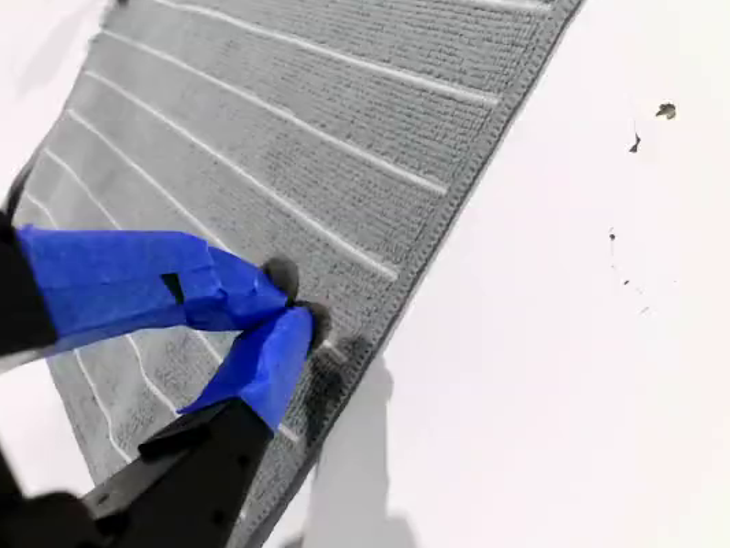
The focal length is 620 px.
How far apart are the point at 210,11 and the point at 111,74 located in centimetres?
7.6

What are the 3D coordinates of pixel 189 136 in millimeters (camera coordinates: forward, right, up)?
(230, -66, 52)

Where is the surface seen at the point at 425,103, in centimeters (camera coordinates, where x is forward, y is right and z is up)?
(16.0, 1.6, 4.4)

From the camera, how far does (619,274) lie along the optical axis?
124 mm

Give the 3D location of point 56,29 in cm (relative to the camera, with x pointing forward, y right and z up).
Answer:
(39.8, -20.1, 16.0)

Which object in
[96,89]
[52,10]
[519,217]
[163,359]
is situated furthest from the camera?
[52,10]

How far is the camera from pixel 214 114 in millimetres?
224

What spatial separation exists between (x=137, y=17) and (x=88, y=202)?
9.9cm

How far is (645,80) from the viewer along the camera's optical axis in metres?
0.13

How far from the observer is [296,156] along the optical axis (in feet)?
0.61

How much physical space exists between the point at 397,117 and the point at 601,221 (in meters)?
0.06

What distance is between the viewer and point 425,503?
0.14 m

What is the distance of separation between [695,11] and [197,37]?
0.617ft

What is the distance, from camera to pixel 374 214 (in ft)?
0.53

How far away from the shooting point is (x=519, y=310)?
0.14 m

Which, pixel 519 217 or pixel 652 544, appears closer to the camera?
pixel 652 544

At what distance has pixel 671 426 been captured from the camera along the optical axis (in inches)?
4.39

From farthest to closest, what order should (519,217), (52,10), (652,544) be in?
(52,10)
(519,217)
(652,544)

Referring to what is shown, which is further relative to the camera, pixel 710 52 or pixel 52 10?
pixel 52 10

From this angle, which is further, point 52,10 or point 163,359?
point 52,10

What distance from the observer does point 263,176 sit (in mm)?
194

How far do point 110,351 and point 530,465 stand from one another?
15.9 centimetres

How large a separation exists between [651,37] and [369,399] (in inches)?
4.12
